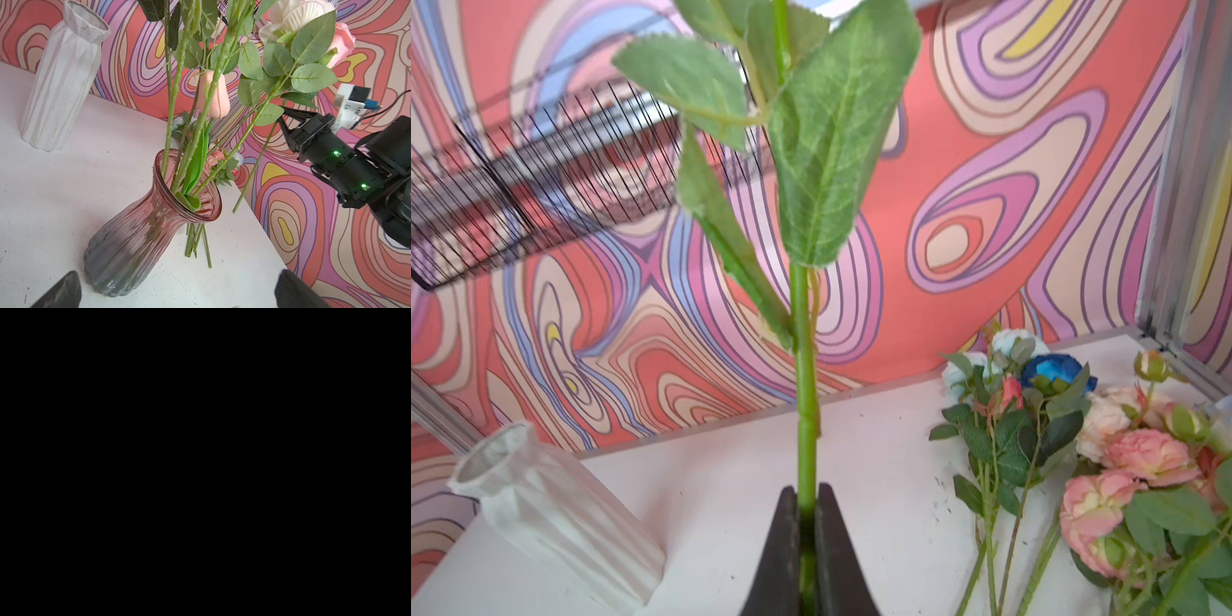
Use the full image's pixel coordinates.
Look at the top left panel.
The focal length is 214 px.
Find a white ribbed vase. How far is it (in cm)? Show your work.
Location: (63, 77)
Opposite edges: (39, 149), (90, 8)
Span in pixels = √((90 − 39)² + (149 − 8)²) = 150 px
Actual span ≈ 24.7 cm
Distance = focal length × actual span / span in pixels = 214 × 24.7 / 150 = 35.2 cm
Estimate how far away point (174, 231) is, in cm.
26.4
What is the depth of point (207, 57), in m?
0.239
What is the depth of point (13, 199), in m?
0.326
